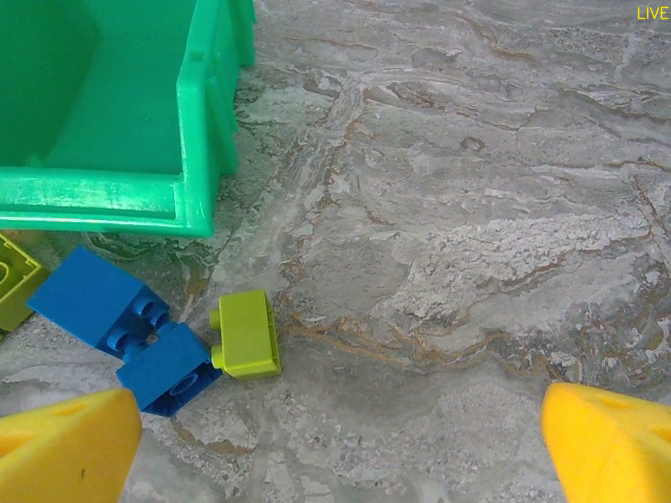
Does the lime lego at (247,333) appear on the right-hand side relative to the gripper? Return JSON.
{"value": false}
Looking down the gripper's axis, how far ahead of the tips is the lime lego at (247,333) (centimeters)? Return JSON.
{"value_cm": 6.6}
